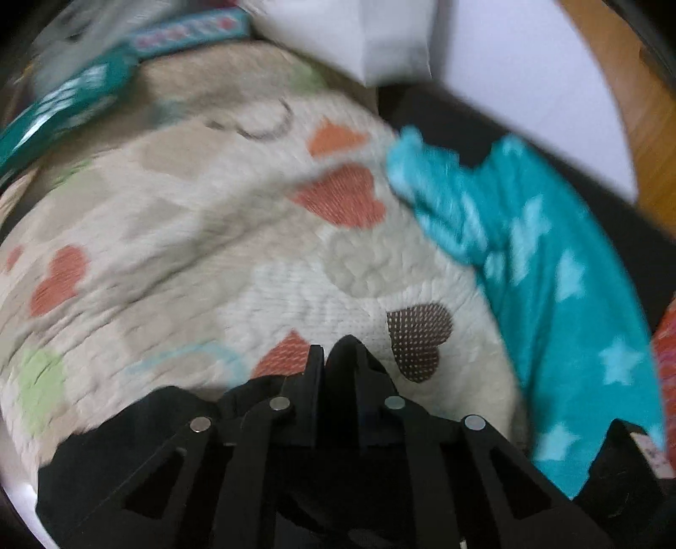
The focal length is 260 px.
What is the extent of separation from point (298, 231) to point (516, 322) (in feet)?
0.783

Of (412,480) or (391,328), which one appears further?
(391,328)

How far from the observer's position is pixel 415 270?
251 millimetres

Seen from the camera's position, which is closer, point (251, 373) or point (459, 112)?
point (251, 373)

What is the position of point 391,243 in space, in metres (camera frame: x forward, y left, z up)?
(0.256, -0.055, 0.041)

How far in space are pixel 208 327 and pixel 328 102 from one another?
1.186ft

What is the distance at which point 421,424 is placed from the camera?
7.0cm

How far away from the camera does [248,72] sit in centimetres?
29.5

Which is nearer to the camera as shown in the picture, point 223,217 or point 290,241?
point 223,217

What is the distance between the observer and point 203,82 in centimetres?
26.6

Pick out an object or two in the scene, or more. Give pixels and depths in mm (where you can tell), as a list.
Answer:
- quilted heart-print bedspread (270, 270): 216 mm
- teal star-print garment (562, 295)

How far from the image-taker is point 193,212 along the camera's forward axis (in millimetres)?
194

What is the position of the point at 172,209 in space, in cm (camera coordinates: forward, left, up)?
(20.3, 15.5, 7.1)

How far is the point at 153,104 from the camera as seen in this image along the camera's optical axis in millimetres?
235

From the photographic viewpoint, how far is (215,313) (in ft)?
0.618

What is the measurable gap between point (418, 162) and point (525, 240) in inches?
5.53

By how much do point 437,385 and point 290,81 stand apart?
0.484 metres

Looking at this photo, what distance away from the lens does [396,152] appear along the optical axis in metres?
0.268
